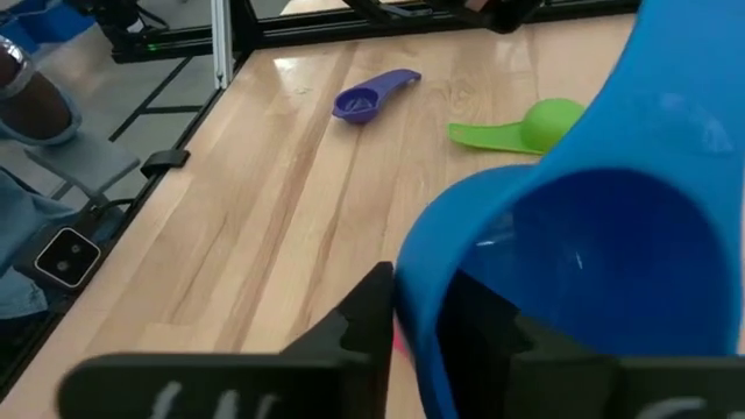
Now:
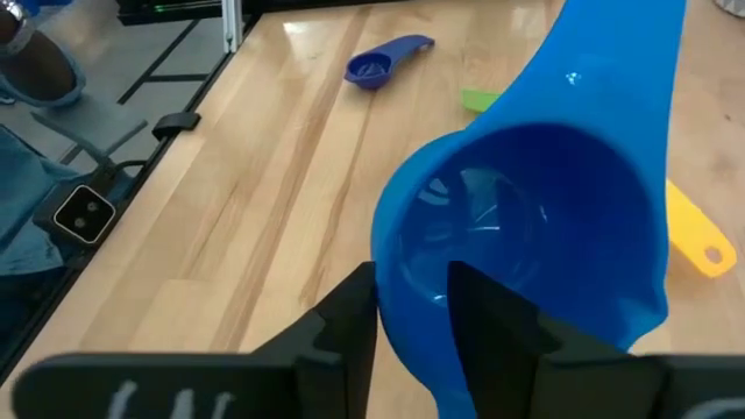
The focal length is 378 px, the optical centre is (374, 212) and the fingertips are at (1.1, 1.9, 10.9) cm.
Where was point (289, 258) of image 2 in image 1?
[276, 298]
